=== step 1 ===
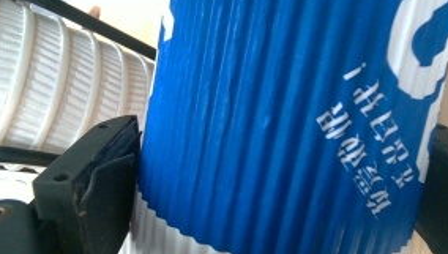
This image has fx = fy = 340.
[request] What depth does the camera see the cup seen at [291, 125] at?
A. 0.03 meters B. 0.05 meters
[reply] B. 0.05 meters
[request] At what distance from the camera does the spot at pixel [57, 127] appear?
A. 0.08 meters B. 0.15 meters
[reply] B. 0.15 meters
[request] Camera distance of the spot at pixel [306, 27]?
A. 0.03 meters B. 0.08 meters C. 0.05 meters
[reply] C. 0.05 meters
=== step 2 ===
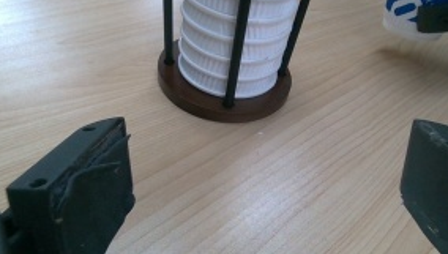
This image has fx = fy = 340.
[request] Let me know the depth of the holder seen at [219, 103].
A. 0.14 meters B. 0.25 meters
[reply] B. 0.25 meters
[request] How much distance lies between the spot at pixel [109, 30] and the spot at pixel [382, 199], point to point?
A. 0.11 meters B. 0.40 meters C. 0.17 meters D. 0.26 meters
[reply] D. 0.26 meters
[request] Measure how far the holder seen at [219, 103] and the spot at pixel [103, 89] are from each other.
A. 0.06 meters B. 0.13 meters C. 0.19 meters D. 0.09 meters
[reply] D. 0.09 meters
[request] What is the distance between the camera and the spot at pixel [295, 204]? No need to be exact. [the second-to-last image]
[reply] 0.05 meters
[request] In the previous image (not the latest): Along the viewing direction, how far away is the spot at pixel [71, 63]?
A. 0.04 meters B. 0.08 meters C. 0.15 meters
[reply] C. 0.15 meters
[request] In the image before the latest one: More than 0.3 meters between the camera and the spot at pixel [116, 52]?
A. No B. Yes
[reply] A. No
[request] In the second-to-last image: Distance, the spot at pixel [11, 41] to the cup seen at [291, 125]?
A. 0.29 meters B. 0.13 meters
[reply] B. 0.13 meters
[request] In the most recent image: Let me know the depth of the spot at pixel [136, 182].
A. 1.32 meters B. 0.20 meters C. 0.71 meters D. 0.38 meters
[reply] B. 0.20 meters
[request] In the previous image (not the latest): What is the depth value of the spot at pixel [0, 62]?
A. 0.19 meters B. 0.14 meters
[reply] B. 0.14 meters
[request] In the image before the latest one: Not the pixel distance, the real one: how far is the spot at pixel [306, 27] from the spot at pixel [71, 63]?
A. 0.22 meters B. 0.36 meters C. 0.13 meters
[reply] C. 0.13 meters
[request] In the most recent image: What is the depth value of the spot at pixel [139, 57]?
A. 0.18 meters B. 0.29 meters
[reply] B. 0.29 meters
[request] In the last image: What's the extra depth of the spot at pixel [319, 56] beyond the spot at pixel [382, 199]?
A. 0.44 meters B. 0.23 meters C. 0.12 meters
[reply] C. 0.12 meters
